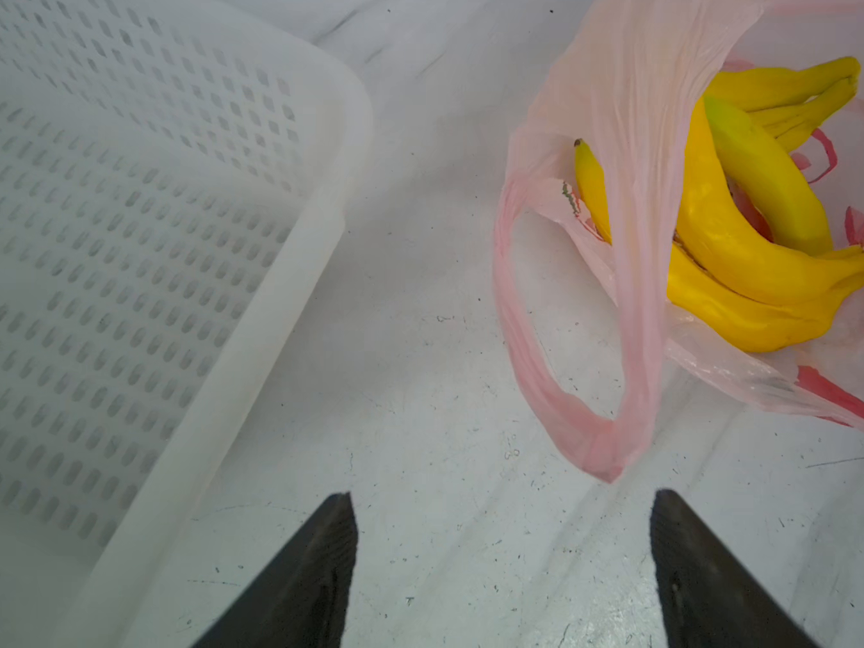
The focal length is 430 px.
Q: In the gripper frame, what is the left/right and up/down move toward the white perforated basket at (52, 212)? No need to be exact. Tell me briefly.
A: Just 24 centimeters left and 0 centimeters up.
Q: Give the distance from the end effector fingertips to the bananas at (743, 252). No need to be exact. Answer in a sentence.
A: The bananas at (743, 252) is 22 centimeters away.
Q: What distance along the pointing axis separates the jaws from the white perforated basket at (52, 212)? No need to be exact. Tell me briefly.
A: Close to 17 centimeters.
